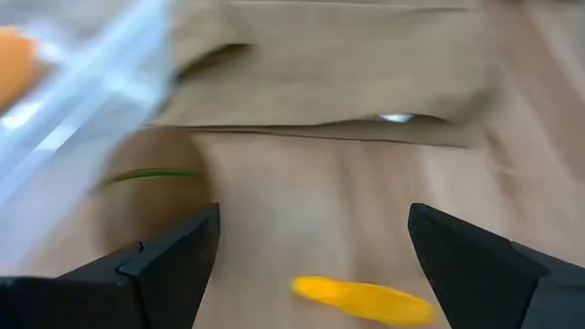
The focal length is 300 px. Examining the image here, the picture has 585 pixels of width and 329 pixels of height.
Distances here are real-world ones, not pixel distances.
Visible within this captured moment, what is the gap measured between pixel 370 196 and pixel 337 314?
63 mm

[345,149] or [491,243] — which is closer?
[491,243]

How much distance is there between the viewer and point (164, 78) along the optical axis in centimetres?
18.0

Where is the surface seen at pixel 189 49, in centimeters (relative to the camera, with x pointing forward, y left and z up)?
(18.7, 6.6, 7.4)

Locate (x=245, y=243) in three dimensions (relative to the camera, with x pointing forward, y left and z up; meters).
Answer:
(0.153, 0.025, -0.039)

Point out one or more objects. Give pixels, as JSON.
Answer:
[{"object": "brown kiwi-like ball", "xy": [151, 196]}]

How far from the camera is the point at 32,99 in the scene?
6.75 inches

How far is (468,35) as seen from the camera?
20.6 centimetres

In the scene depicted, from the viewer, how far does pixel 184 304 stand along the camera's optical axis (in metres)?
0.078

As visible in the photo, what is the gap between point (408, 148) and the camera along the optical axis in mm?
180

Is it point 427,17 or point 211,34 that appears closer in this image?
point 211,34

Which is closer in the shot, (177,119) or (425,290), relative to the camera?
(425,290)

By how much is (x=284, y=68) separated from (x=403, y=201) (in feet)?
0.369

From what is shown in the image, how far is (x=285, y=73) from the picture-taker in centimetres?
19.5

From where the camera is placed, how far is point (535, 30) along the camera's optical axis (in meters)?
0.228

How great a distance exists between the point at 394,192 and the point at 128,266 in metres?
0.141

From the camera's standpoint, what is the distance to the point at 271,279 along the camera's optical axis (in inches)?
5.76

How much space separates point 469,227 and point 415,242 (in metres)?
0.022
